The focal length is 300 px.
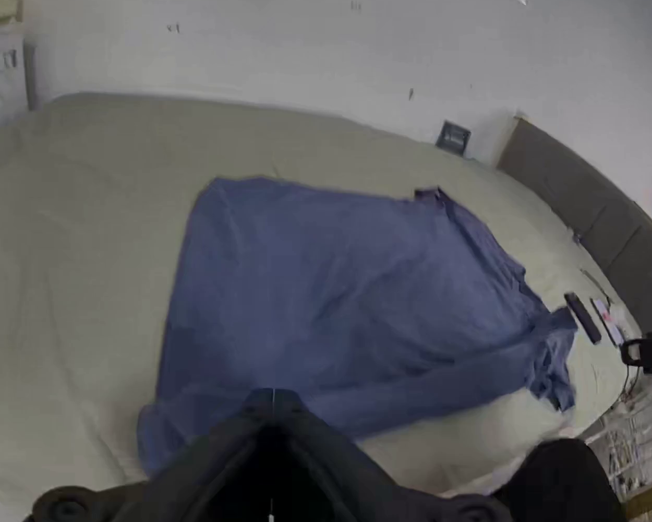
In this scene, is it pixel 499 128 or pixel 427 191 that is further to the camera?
pixel 499 128

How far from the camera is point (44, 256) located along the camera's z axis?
0.241m

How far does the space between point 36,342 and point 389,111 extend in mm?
1339

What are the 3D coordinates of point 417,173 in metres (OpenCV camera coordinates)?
(0.262, -0.243, 0.795)

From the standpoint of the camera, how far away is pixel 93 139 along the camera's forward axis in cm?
47.2

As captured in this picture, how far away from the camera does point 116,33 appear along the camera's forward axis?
2.240ft

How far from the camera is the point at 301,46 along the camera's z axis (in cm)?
91.7

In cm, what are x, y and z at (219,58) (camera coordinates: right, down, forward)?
(-36.0, -75.6, 87.7)

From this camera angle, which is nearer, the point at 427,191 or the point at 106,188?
the point at 106,188

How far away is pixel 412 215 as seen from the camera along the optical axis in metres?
0.526

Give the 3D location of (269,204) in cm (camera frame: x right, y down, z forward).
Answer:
(-8.2, -8.3, 42.5)

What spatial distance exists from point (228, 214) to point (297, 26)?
92.7cm

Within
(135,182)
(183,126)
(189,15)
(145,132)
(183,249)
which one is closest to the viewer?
(183,249)

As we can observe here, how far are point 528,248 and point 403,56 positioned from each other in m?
0.876

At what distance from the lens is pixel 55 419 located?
143mm

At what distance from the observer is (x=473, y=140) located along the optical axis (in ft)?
4.363

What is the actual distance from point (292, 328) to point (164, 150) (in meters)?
0.457

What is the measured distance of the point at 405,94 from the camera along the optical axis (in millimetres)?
1123

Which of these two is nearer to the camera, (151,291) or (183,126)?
(151,291)

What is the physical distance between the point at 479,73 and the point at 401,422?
146.4 centimetres

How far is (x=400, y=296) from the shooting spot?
1.228 ft

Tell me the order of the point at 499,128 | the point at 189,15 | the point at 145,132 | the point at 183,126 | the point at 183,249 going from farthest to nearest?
the point at 499,128
the point at 189,15
the point at 183,126
the point at 145,132
the point at 183,249

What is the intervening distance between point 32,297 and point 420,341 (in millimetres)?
440
